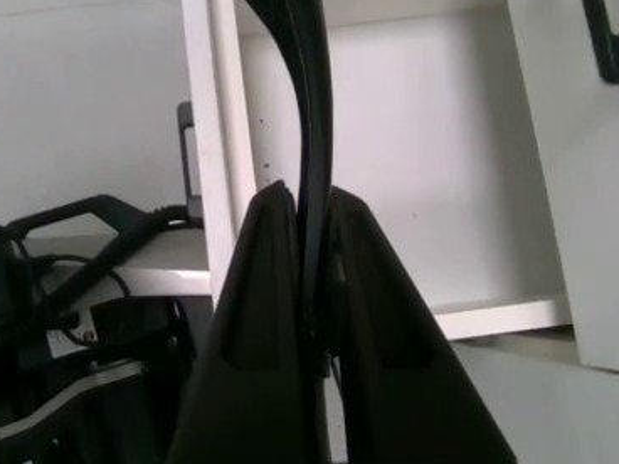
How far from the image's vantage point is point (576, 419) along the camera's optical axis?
35.6cm

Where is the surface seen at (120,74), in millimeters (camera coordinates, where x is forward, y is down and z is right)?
(894, -265, -320)

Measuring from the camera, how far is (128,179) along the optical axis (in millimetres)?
873

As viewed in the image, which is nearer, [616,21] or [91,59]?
[616,21]

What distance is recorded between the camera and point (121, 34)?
0.903 meters

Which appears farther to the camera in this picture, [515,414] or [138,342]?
[138,342]

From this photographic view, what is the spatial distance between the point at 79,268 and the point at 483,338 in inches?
17.13

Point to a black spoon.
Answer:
(296, 49)

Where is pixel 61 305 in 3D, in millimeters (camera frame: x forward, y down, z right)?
(612, 85, -286)

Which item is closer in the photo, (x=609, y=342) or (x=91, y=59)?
(x=609, y=342)

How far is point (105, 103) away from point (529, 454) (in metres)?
0.785

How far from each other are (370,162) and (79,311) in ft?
1.264

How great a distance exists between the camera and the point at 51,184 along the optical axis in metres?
0.871

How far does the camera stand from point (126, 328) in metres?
0.651

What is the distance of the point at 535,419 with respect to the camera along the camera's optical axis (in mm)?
410

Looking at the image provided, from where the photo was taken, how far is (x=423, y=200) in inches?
20.57

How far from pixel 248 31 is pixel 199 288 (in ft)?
0.979

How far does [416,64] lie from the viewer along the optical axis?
1.761 ft
